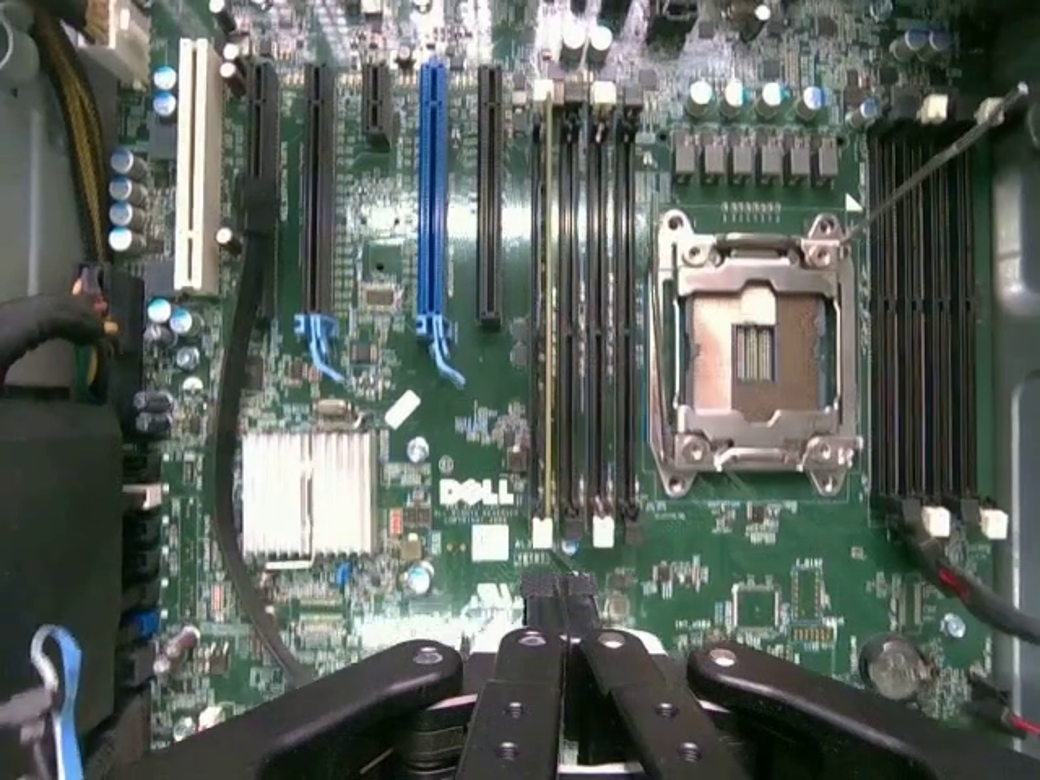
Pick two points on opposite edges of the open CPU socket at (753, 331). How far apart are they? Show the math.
Real size ≈ 8.4 cm
Edges: (752, 235), (755, 471)
Size in the image = √((755 - 752)² + (471 - 235)²) = 236 px
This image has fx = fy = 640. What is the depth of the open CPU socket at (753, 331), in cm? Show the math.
Distance from the camera = focal length · real size / size in the image = 640 · 8.4 / 236 = 22.8 cm
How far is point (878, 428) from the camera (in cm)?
23.0
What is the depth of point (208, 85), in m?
0.218
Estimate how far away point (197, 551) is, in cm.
22.7
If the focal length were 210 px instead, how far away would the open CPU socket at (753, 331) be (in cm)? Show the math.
Distance from the camera = focal length · real size / size in the image = 210 · 8.4 / 236 = 7.5 cm
